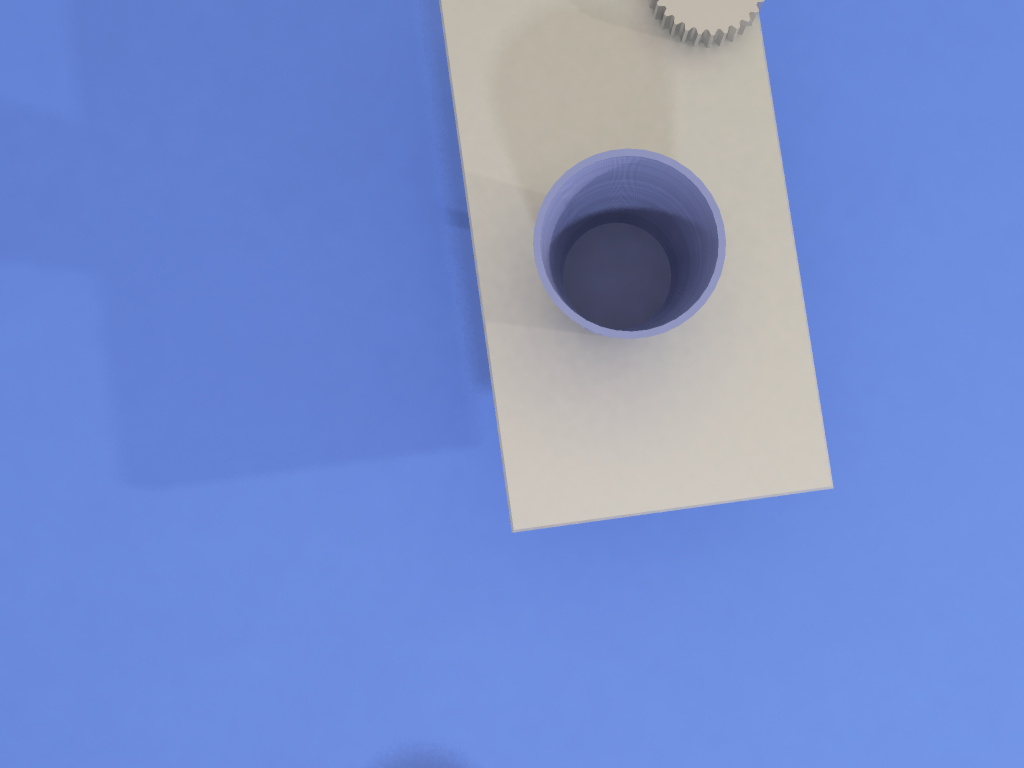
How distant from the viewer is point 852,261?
87.1 cm

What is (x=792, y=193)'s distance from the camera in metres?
0.87

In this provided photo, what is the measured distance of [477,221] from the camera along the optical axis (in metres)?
0.78

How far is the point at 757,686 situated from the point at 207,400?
30.6cm

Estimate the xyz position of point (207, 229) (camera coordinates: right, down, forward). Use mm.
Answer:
(-153, -78, 871)

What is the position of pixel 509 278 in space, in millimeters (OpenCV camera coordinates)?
(-1, -47, 780)

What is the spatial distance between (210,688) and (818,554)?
306mm

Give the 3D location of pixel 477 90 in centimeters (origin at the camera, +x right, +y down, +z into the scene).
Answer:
(-1.6, -13.4, 78.9)

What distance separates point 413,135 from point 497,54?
0.326ft

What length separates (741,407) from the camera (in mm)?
774

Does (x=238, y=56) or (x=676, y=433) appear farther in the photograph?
(x=238, y=56)

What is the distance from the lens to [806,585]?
0.85 m

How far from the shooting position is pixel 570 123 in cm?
78.7

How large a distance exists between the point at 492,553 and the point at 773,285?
195mm

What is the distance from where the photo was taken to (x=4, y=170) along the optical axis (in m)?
0.87

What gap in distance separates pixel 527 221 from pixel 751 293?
0.11 metres

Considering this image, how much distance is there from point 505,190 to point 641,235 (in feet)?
0.21

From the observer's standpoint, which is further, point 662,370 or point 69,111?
point 69,111

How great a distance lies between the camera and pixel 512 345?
77.6cm

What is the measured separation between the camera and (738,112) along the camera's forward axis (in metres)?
0.79

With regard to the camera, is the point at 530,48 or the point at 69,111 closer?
the point at 530,48
